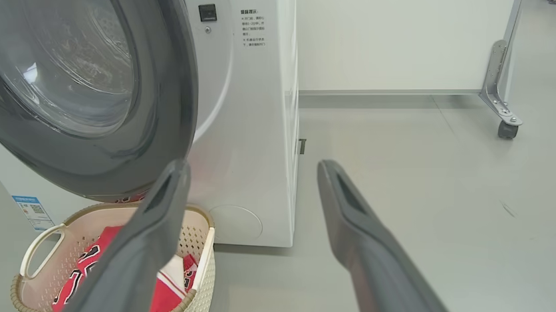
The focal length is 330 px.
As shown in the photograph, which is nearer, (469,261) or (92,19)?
(92,19)

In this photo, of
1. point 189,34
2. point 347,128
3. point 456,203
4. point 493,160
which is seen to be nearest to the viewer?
point 189,34

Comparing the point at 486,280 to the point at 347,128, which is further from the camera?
the point at 347,128

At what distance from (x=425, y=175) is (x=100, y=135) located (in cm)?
68.9

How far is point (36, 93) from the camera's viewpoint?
45.0 centimetres

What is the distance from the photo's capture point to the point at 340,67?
98.0 centimetres

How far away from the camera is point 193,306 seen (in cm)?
41.1

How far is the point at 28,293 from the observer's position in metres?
0.416

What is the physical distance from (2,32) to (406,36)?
35.43 inches

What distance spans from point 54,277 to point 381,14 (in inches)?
36.35

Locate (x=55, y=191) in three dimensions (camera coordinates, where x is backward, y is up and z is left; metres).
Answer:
(-0.552, -0.066, 0.405)

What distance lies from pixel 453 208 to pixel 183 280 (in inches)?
21.46

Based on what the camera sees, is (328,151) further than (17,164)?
Yes

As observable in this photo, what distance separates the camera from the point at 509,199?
0.721 metres

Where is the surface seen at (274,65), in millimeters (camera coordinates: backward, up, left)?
(-387, 108, 5)

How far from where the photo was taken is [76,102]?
0.464m

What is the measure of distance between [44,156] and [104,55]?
0.594ft

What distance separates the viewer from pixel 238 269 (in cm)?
58.7

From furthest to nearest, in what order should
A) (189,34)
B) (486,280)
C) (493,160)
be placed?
(493,160) → (486,280) → (189,34)

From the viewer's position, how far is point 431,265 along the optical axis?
0.597 metres

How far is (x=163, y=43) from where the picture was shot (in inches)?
10.98

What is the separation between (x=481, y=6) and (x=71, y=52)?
926mm

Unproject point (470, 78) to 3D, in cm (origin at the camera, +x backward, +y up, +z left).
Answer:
(-96.6, 22.1, -53.7)
